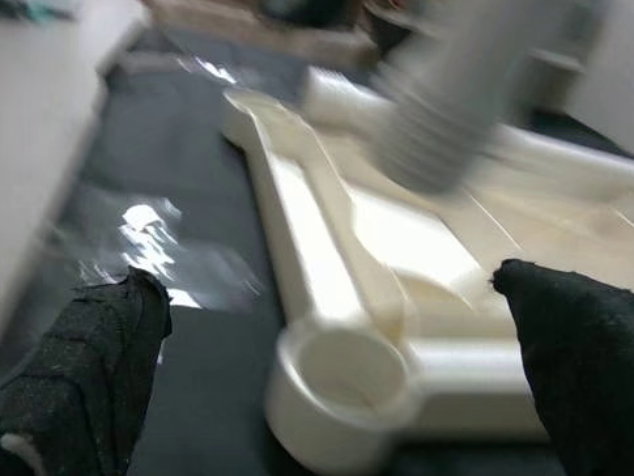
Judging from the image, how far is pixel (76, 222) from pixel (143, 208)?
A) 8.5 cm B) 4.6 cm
B) 4.6 cm
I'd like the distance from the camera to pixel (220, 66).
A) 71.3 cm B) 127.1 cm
A) 71.3 cm
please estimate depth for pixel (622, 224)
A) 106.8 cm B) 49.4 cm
B) 49.4 cm
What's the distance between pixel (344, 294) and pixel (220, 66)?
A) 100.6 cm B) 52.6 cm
B) 52.6 cm
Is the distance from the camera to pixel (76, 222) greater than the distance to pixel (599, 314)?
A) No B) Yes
B) Yes
